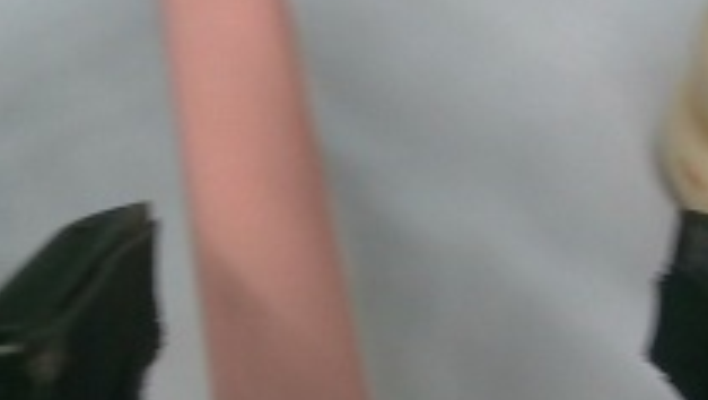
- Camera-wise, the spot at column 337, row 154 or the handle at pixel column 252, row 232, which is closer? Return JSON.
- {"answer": "handle at pixel column 252, row 232"}
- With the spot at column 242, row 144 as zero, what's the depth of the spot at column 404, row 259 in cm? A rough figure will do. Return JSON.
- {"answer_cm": 11}
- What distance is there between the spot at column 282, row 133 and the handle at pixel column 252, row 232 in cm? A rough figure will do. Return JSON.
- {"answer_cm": 2}
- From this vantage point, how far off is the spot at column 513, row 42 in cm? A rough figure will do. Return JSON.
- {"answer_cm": 31}
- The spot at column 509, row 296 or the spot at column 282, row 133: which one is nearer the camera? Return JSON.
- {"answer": "spot at column 282, row 133"}
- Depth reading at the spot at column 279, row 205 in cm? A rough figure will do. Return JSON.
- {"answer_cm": 13}
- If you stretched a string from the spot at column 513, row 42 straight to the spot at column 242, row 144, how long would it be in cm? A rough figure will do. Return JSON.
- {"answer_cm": 20}
